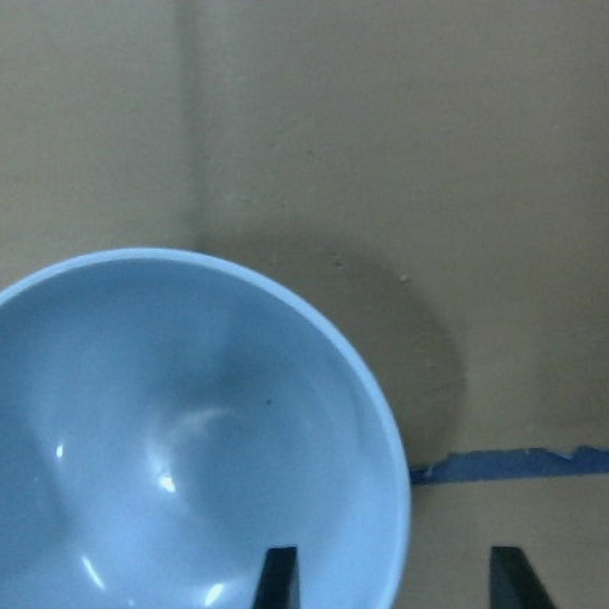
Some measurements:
**Question:** Is the bowl @ x=146, y=417 less than 200 millimetres from the gripper's fingertips?
**Answer:** yes

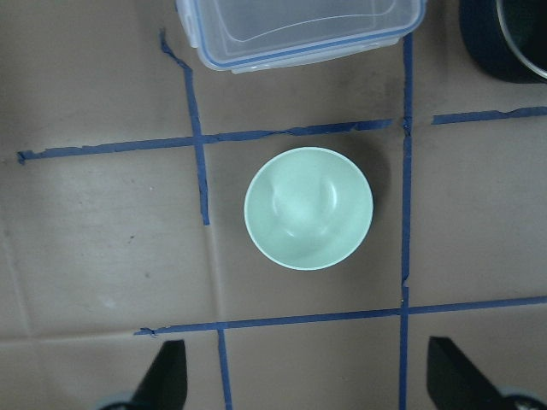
**Question:** Is the bowl @ x=308, y=200 less than 100 millimetres from the gripper's fingertips?
**Answer:** no

